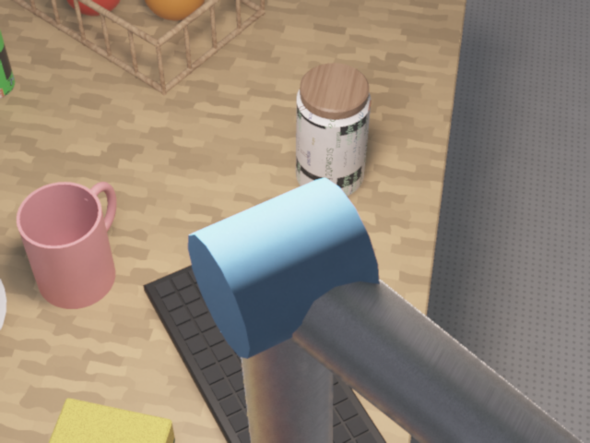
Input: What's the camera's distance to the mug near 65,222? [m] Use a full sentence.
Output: The camera's distance to the mug near 65,222 comes out to 1.070 m.
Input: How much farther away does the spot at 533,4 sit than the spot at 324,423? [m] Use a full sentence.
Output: The front-to-back separation from the spot at 324,423 back to the spot at 533,4 is 1.736 m.
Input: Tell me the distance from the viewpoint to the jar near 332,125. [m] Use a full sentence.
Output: Seen from the camera, the jar near 332,125 lies at a depth of 1.049 m.
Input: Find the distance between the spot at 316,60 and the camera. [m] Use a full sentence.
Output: By my estimate, the spot at 316,60 is 1.287 m from the camera.
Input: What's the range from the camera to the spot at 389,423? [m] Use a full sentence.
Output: In this image, the depth of the spot at 389,423 is roughly 0.982 m.
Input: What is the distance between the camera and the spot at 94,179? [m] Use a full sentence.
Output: From the viewpoint of this photo, the spot at 94,179 is 1.165 m away.
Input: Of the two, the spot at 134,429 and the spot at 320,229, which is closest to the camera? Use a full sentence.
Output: Between the spot at 134,429 and the spot at 320,229, the lens is nearest to the spot at 320,229.
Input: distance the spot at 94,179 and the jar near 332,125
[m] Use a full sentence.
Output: The distance of the spot at 94,179 from the jar near 332,125 is about 0.295 m.
